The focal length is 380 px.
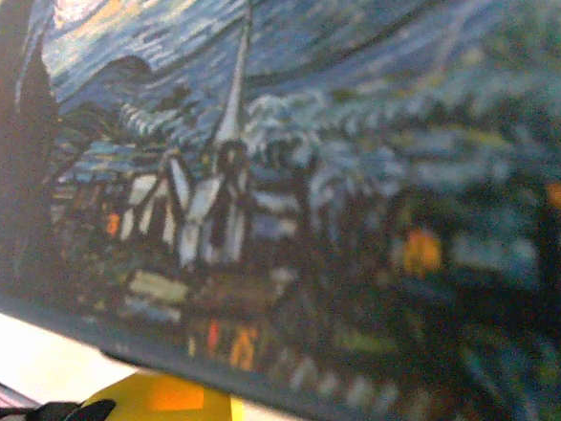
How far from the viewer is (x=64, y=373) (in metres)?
0.43

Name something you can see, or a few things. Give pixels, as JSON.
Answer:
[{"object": "swirly painted lid", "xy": [289, 177]}]

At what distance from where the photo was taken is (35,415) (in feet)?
0.60

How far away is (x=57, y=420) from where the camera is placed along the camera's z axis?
0.18m

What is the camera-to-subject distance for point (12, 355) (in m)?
0.49

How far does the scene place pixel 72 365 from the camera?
15.96 inches

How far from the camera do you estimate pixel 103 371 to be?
0.37m

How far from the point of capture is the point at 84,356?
379 mm

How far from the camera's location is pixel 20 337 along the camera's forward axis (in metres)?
0.45
